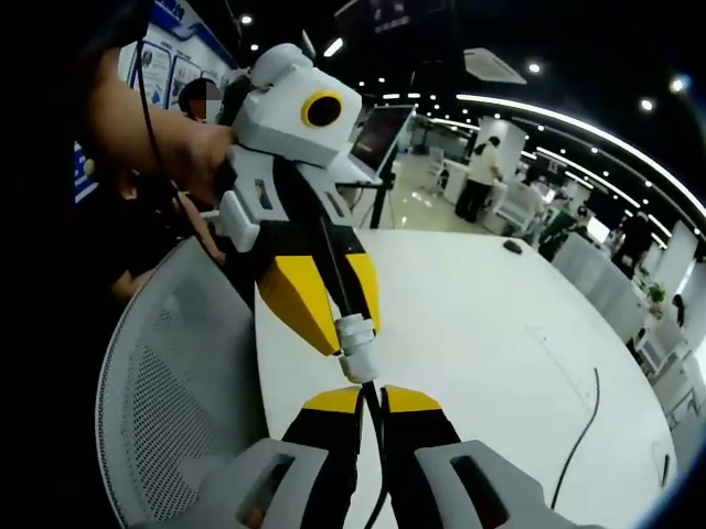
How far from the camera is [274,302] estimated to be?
0.347ft

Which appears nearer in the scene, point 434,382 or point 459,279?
point 434,382

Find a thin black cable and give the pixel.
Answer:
(374,411)

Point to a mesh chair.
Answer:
(167,409)

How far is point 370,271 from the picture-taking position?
0.138m

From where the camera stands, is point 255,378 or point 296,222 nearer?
point 296,222

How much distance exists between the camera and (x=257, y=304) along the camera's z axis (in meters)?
0.380

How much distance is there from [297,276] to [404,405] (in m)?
0.071

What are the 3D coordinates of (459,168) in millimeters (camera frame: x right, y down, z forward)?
(1779, -1971, 3739)

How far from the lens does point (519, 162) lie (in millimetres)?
4717

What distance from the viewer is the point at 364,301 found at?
4.88 inches

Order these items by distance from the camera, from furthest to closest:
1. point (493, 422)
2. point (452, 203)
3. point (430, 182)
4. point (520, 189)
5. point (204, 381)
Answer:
1. point (430, 182)
2. point (452, 203)
3. point (520, 189)
4. point (493, 422)
5. point (204, 381)

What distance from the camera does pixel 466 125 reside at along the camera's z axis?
16.654 feet

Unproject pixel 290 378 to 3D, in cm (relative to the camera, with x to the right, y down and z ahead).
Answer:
(-9.9, 14.2, 28.7)

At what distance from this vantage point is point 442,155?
418.9cm

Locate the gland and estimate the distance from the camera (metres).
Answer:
(359, 343), 0.105 metres

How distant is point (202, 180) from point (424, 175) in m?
5.396

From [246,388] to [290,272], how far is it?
261 mm

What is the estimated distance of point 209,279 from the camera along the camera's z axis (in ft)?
0.892

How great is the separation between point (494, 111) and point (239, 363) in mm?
6736
